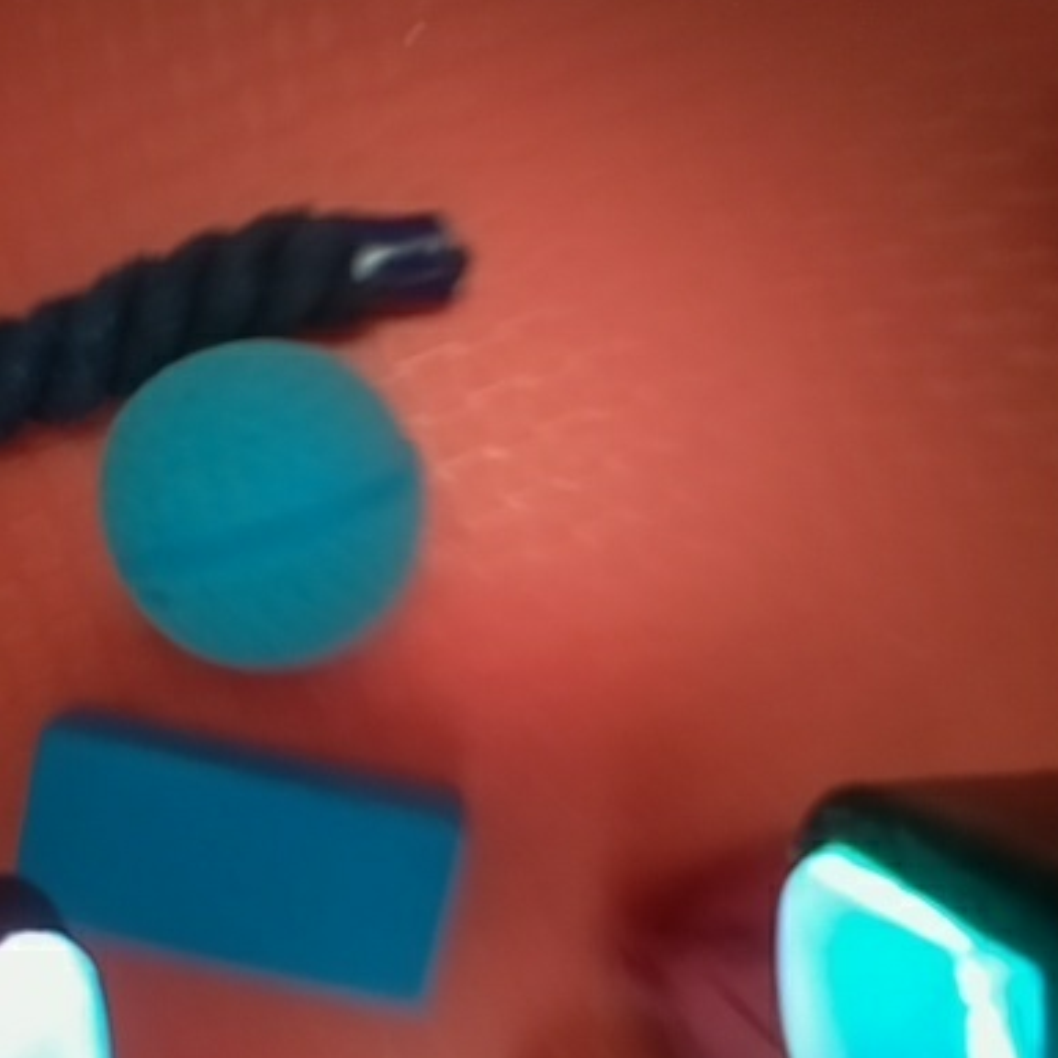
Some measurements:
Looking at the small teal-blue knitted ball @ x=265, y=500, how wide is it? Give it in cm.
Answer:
4 centimetres
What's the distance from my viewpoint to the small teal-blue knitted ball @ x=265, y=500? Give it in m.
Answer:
0.11 metres
